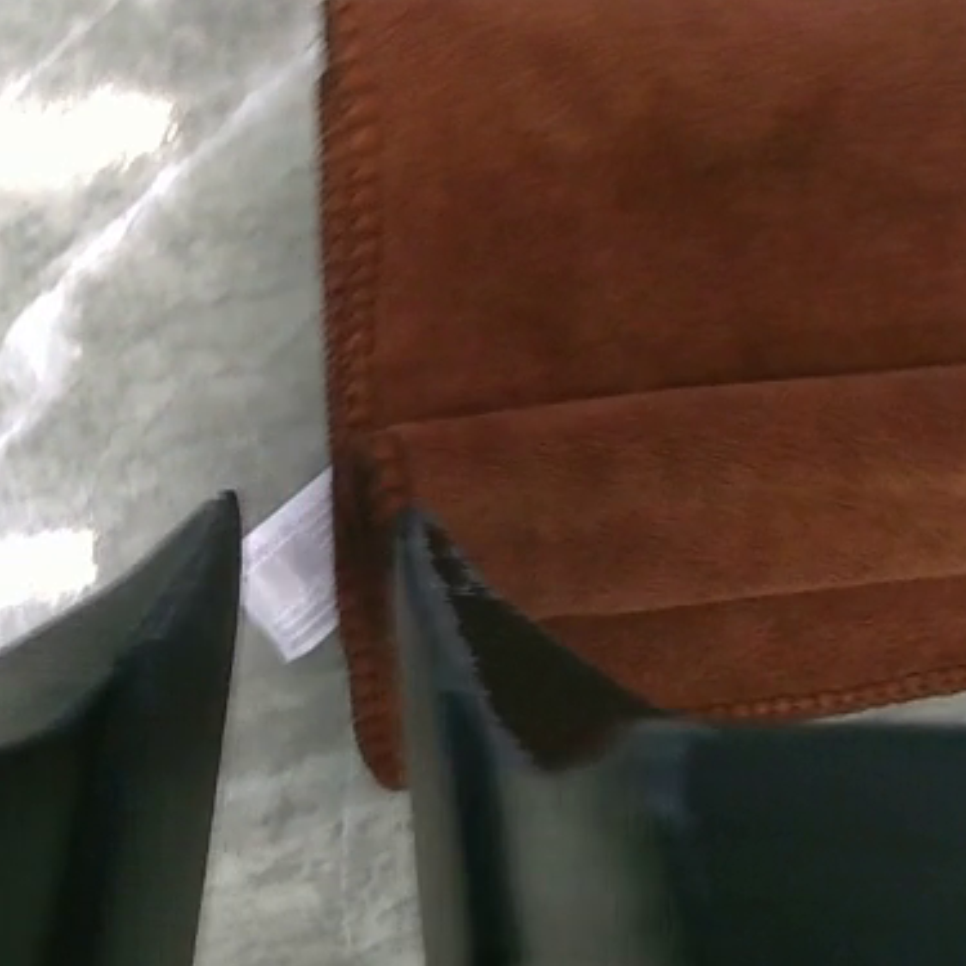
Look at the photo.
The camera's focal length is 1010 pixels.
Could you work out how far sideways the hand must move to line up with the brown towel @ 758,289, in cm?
Right: 8.1 cm
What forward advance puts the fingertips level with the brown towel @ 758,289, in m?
0.057 m
